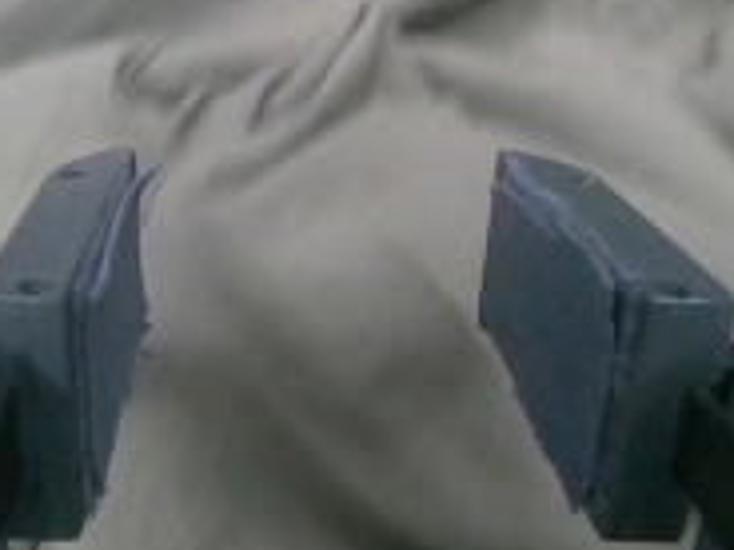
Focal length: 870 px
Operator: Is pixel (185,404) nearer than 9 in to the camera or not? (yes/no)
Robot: yes
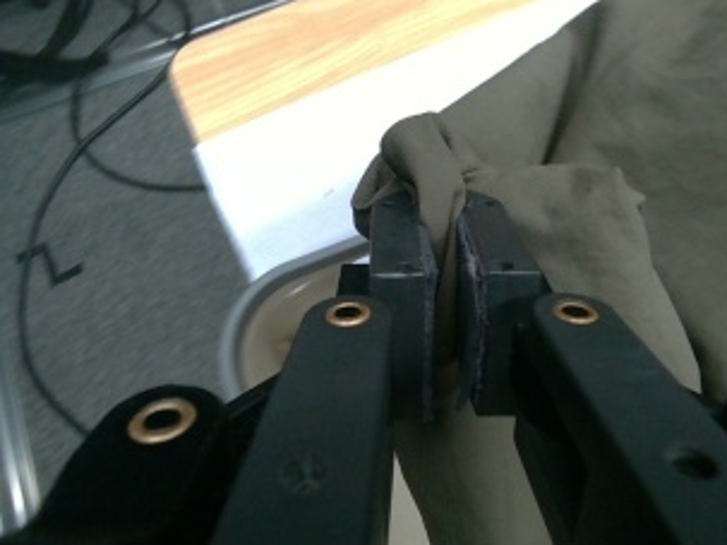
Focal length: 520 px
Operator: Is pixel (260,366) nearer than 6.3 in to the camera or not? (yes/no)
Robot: no
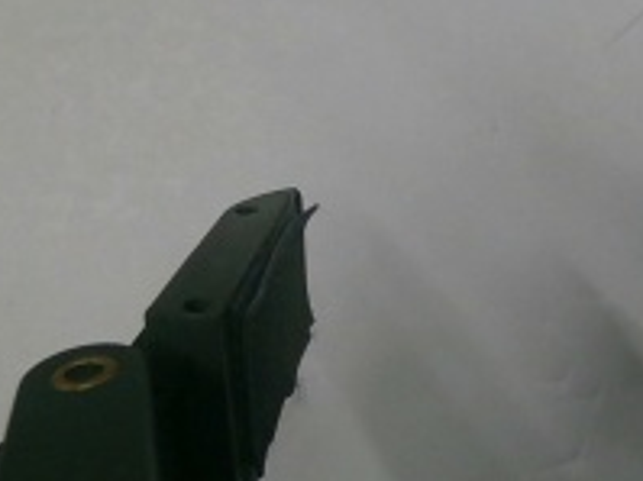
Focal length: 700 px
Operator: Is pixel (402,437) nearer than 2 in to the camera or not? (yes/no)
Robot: no
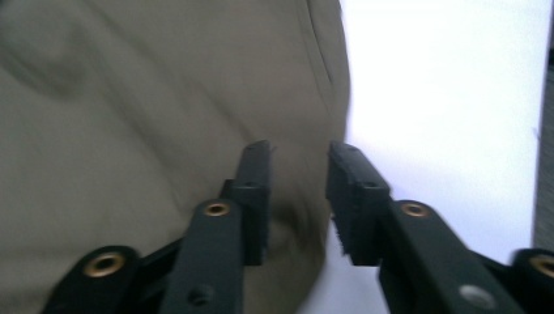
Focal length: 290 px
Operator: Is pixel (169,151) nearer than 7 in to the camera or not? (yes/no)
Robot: yes
